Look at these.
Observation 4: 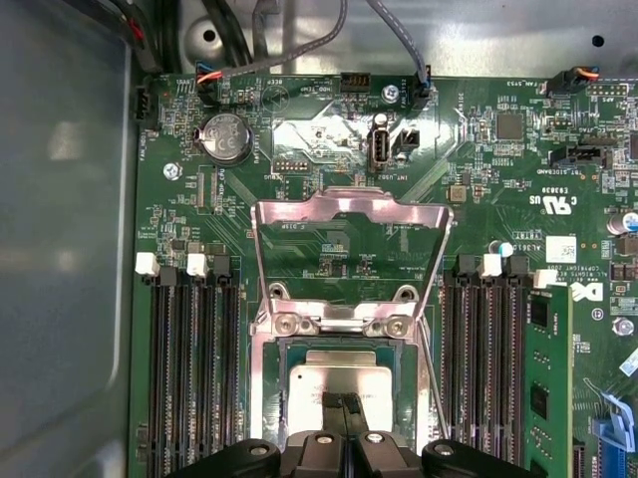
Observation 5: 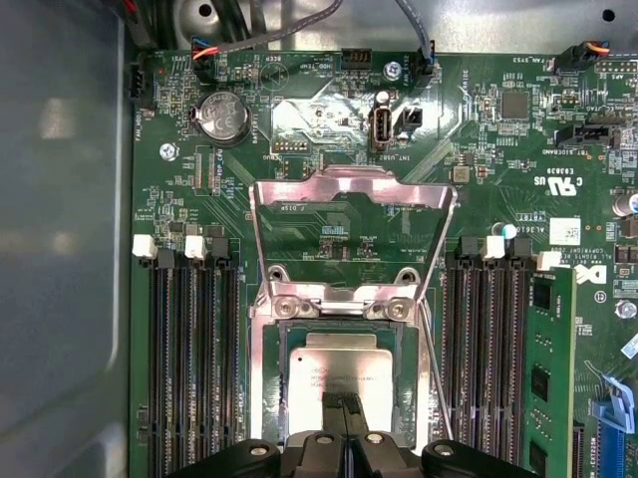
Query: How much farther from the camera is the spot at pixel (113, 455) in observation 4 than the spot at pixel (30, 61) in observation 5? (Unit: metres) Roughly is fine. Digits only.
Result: 0.05
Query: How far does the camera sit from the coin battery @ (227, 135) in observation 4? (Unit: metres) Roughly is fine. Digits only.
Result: 0.17
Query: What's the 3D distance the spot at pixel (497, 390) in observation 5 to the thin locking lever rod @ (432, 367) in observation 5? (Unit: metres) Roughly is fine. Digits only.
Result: 0.03
